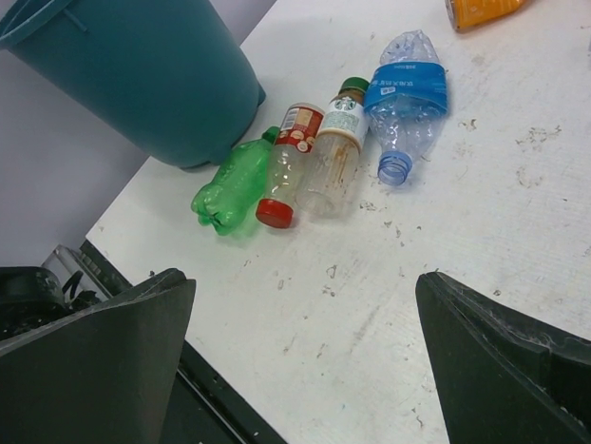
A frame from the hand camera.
> Of the two ends of the x-interval covering the green bottle near [223, 202] and the blue-labelled bottle near [408, 94], which, left or right, is set by the green bottle near [223, 202]?
Left.
> To push the green bottle near [223, 202] closer to the blue-labelled bottle near [408, 94], which way in the camera image should the gripper shove it, left or right?
Right.
> After applying np.flipud to the image, which would appear lower, the blue-labelled bottle near [408, 94] or the green bottle near [223, 202]?
The blue-labelled bottle.
